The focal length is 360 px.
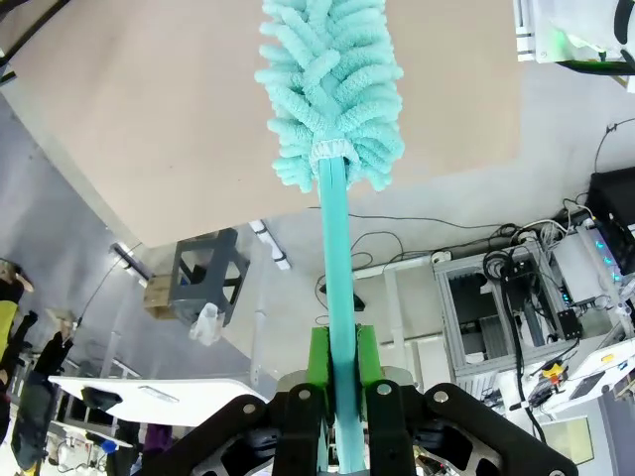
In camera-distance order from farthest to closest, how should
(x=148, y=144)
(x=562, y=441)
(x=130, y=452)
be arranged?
(x=130, y=452)
(x=562, y=441)
(x=148, y=144)

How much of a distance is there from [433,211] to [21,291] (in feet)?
10.581

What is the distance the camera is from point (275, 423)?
0.098 m

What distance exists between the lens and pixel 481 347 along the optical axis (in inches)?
87.52

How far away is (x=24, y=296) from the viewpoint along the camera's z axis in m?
2.475

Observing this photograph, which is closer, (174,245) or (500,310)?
(500,310)

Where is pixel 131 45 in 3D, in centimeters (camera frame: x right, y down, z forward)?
(-21.3, -22.2, 31.7)

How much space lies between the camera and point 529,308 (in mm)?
1637

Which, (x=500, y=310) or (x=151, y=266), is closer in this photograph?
(x=500, y=310)

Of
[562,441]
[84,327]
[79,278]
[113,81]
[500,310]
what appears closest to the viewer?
[113,81]

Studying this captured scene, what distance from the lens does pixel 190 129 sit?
40.7 centimetres

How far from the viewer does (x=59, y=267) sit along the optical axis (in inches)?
84.34

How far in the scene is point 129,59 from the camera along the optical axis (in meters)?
0.330

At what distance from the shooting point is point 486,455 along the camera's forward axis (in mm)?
77

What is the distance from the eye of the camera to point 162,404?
1314 millimetres

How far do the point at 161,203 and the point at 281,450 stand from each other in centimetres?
48.6

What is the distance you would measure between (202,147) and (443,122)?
0.298 metres

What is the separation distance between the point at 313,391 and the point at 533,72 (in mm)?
1451

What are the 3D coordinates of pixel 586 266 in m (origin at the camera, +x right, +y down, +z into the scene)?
(1.389, 0.114, 1.541)

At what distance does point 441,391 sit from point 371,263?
6.166 ft

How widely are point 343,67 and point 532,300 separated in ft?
6.165

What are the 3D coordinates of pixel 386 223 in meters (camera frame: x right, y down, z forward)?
(0.310, -0.103, 1.740)

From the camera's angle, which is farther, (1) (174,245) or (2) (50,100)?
(1) (174,245)
